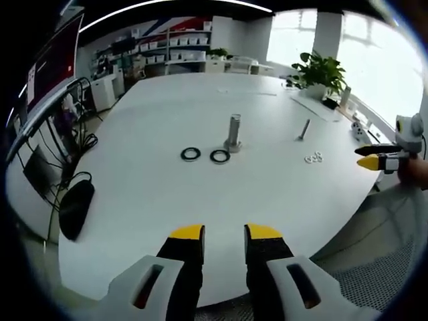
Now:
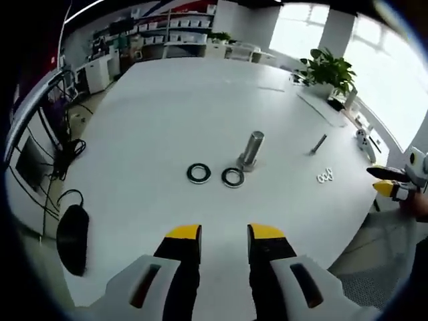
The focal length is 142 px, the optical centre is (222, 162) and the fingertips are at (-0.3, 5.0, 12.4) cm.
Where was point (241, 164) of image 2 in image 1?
[228, 146]
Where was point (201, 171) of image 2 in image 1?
[193, 152]
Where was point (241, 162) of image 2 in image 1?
[227, 145]
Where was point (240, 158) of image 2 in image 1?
[226, 141]
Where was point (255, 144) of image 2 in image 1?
[236, 125]
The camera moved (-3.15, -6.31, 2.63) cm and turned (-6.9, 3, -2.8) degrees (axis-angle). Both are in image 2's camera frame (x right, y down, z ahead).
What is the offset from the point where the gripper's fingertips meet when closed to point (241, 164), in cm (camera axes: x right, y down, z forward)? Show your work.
Same point in image 1: (228, 146)
Lens distortion: small
Without the rotation = (228, 146) rotated by (6.9, -3, 2.8) degrees = (222, 129)
Parallax in y = 129 - 164 = -35 px
Pixels from centre = 129 - 162 = -33 px
Depth = (focal length · move down - pixels from centre · move ahead) / parallax = (142 · (-6.31) - (-33) · 2.63) / (-35) = (-896.02 - (-86.79)) / (-35) = -809.23 / (-35) = 23.1 cm
Right of the camera = (x - centre x) · depth / focal length = (241 - 222) · 23.1 / 142 = 3.1 cm
Down from the camera = (y - centre y) · depth / focal length = (164 - 162) · 23.1 / 142 = 0.3 cm
Offset = (right, down, depth) - fingertips = (3.1, 0.3, 23.1) - (-0.3, 5.0, 12.4) = (3.4, -4.7, 10.7) cm
Would the fingertips close on that exact spot? no
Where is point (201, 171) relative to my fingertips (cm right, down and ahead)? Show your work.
Same point in image 1: (193, 152)
Lens distortion: small
Without the rotation = (193, 152) rotated by (6.9, -3, 2.8) degrees = (186, 133)
Parallax in y = 133 - 171 = -38 px
Pixels from centre = 133 - 162 = -29 px
Depth = (focal length · move down - pixels from centre · move ahead) / parallax = (142 · (-6.31) - (-29) · 2.63) / (-38) = (-896.02 - (-76.27)) / (-38) = -819.75 / (-38) = 21.6 cm
Right of the camera = (x - centre x) · depth / focal length = (201 - 222) · 21.6 / 142 = -3.2 cm
Down from the camera = (y - centre y) · depth / focal length = (171 - 162) · 21.6 / 142 = 1.4 cm
Offset = (right, down, depth) - fingertips = (-3.2, 1.4, 21.6) - (-0.3, 5.0, 12.4) = (-2.9, -3.6, 9.2) cm
Would the fingertips close on that exact spot? no
